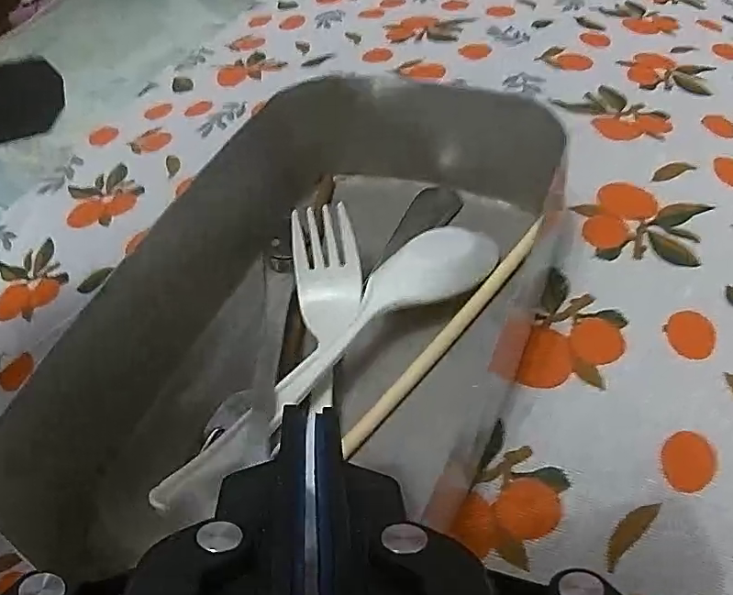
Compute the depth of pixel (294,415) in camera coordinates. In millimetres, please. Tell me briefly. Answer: Depth: 117 mm.
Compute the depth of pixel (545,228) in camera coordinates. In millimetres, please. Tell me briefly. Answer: Depth: 168 mm.
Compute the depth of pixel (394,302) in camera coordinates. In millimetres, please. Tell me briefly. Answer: Depth: 188 mm.
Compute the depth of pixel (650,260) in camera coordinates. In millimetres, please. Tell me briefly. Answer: Depth: 204 mm.
